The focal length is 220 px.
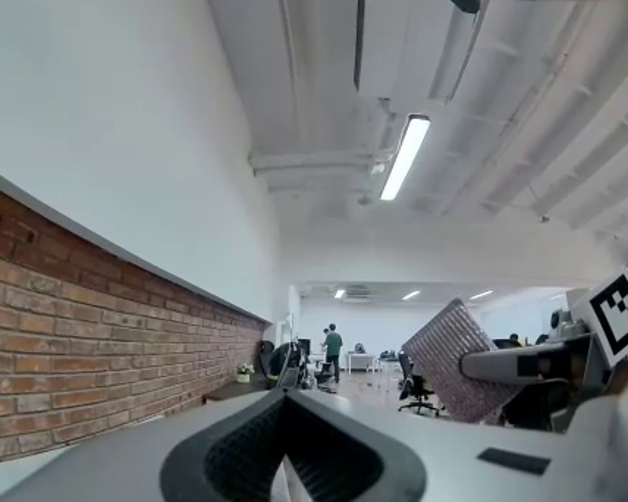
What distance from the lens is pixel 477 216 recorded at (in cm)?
380.5

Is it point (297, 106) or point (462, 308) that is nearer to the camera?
point (462, 308)

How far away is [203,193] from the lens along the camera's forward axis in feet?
3.659

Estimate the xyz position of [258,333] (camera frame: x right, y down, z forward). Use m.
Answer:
(-0.728, 1.114, 2.763)

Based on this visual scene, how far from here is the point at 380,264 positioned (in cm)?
352.2

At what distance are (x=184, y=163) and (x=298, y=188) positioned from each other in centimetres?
196.3

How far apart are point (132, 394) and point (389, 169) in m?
2.651

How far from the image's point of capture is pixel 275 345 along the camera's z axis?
296.9 centimetres

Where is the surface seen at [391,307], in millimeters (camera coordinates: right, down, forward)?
(1927, 1351, 5297)

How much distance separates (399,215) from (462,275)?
4.891 feet

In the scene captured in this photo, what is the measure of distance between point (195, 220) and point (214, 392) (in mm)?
1200

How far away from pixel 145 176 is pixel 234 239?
3.066 feet

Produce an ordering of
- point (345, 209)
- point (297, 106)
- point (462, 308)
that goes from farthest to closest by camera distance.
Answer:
point (345, 209)
point (297, 106)
point (462, 308)

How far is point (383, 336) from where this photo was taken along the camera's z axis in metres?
5.052

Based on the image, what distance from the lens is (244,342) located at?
2.116 m

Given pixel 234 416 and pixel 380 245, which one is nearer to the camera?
pixel 234 416

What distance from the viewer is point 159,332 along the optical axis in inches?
33.49

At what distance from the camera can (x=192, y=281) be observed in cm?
98.0

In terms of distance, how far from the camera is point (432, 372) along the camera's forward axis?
0.700ft

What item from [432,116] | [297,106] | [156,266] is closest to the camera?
[156,266]

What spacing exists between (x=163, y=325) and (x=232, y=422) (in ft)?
3.693

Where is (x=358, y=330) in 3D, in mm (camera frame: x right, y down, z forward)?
(1104, 1878, 5060)

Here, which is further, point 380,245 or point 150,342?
point 380,245
